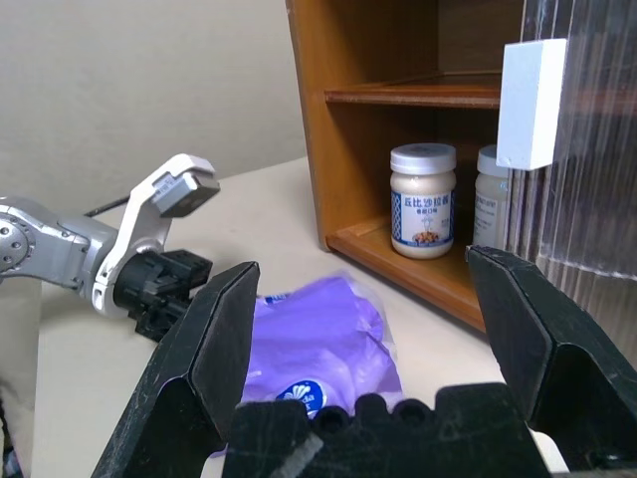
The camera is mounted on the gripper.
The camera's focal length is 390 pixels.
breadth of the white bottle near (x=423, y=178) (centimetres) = 5.0
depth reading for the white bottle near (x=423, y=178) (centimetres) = 31.8
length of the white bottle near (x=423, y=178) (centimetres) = 9.9
